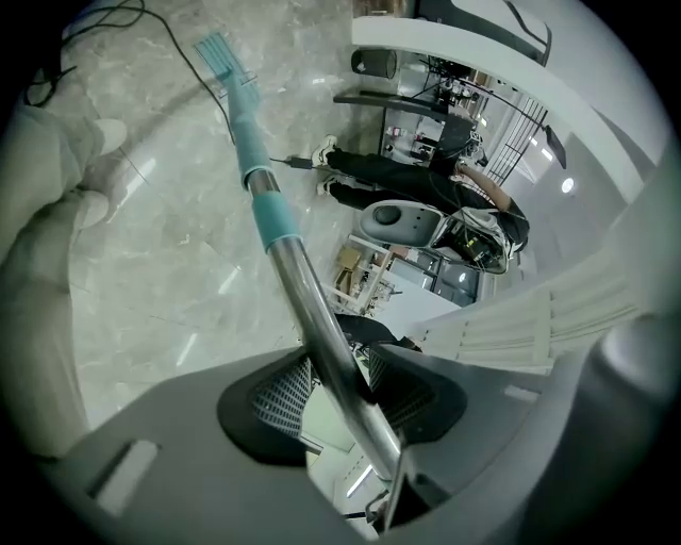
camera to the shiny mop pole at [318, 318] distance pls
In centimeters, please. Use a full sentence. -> In this image, the depth of the shiny mop pole at [318, 318] is roughly 9.5cm.
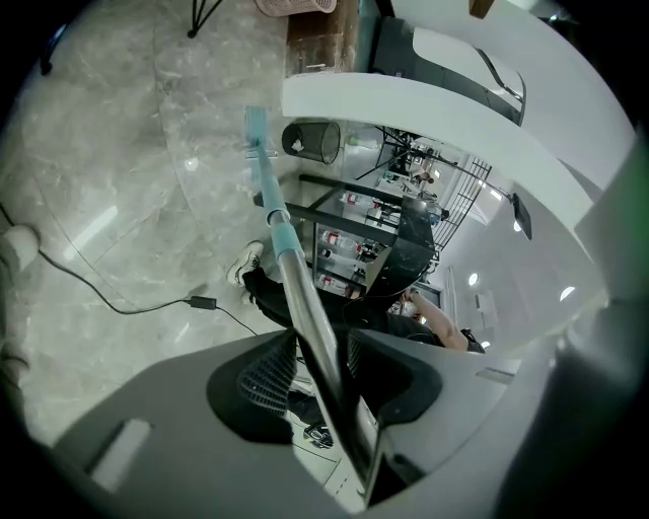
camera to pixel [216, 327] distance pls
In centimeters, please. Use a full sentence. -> In this image, the depth of pixel [216, 327] is roughly 78.5cm.
